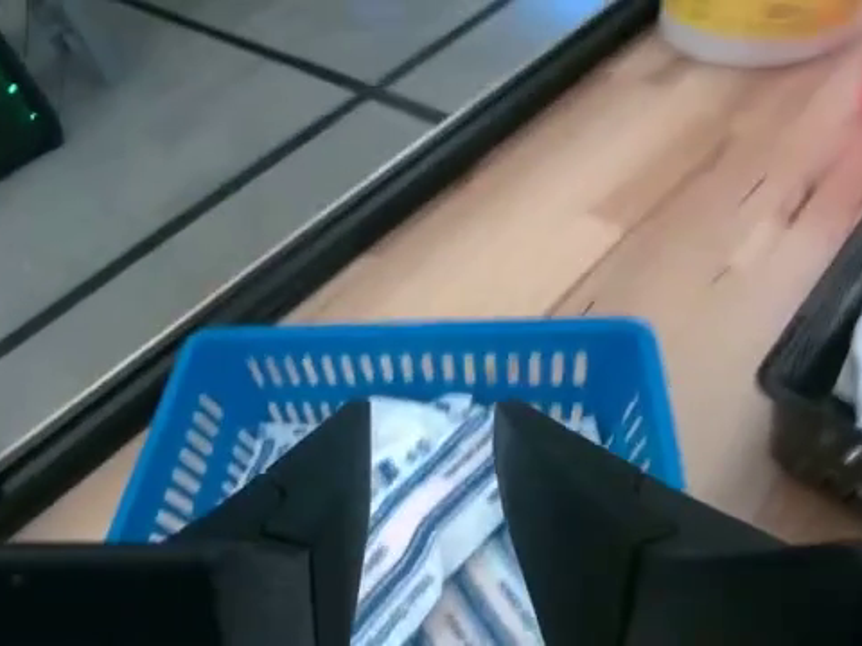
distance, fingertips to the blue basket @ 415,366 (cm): 8
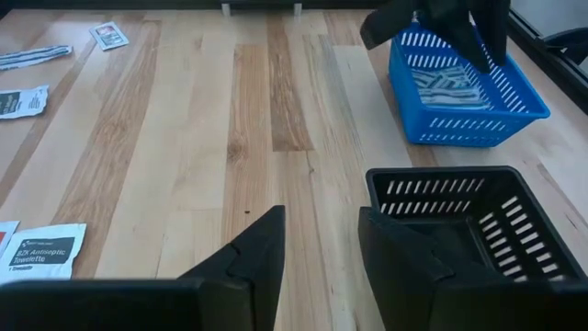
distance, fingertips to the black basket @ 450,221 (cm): 18
